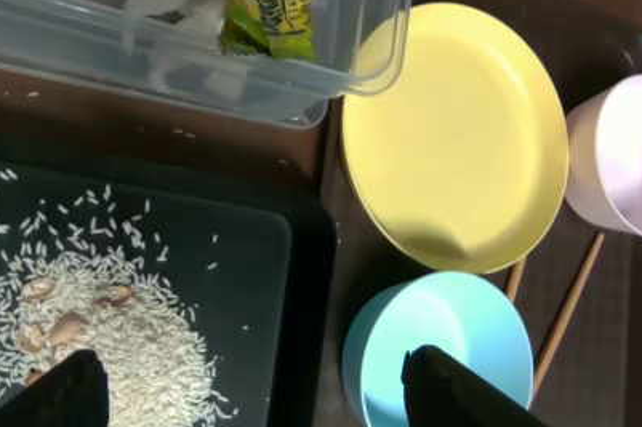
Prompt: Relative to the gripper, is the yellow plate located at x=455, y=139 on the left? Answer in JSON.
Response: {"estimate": false}

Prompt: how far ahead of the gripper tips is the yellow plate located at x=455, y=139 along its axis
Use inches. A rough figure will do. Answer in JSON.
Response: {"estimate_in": 11}

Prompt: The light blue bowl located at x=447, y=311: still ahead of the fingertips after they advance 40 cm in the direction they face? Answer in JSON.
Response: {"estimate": false}

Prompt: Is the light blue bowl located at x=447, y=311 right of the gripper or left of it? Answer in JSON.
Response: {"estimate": "right"}

